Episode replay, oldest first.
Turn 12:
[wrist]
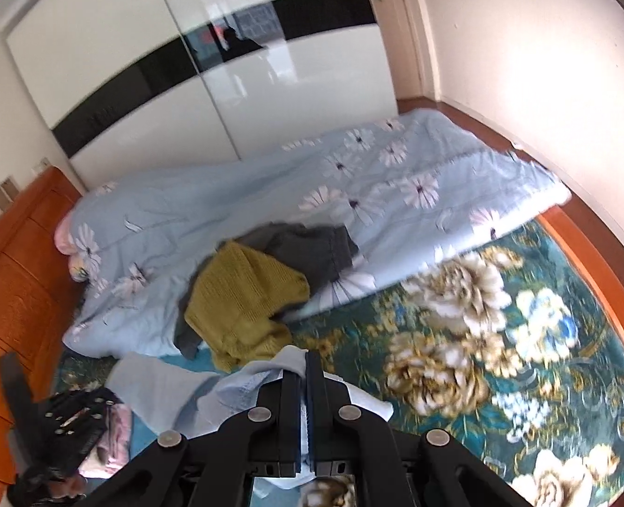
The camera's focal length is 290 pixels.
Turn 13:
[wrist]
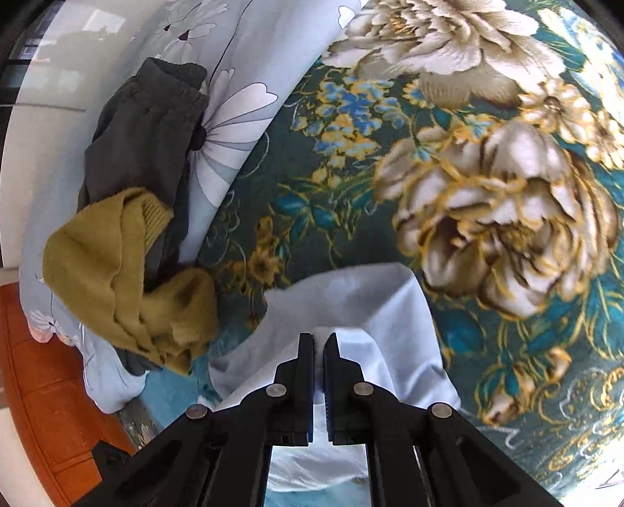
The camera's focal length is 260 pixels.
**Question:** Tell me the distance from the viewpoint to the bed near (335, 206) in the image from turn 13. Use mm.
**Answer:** It's about 237 mm away.

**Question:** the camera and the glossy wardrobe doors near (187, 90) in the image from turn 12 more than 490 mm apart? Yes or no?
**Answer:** Yes.

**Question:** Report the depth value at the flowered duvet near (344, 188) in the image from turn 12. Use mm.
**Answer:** I'd say 894 mm.

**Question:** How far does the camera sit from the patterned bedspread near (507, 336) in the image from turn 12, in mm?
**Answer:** Roughly 485 mm from the viewpoint.

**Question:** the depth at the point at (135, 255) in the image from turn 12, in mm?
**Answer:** Looks like 930 mm.

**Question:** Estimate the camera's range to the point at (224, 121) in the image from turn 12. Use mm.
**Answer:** I'd say 1290 mm.

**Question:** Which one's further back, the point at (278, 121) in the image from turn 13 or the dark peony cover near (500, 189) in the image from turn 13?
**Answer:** The point at (278, 121) in the image from turn 13 is further.

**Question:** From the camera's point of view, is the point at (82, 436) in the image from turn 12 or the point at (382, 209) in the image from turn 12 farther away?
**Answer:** The point at (382, 209) in the image from turn 12, I'd say.

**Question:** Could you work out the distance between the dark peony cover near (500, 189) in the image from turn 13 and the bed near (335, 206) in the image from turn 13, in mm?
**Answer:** That's roughly 154 mm.

